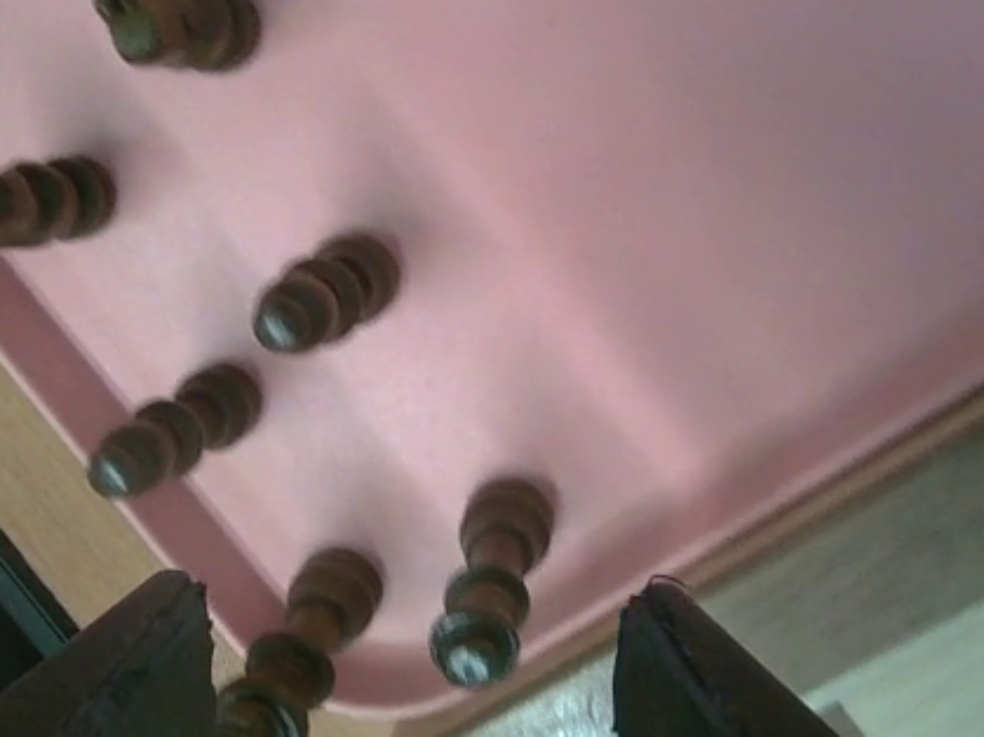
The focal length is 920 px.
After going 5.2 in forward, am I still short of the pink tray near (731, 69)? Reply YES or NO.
NO
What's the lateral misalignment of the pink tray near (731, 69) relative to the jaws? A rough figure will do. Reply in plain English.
The side-to-side move that centers the gripper on the pink tray near (731, 69) is 0.05 m right.
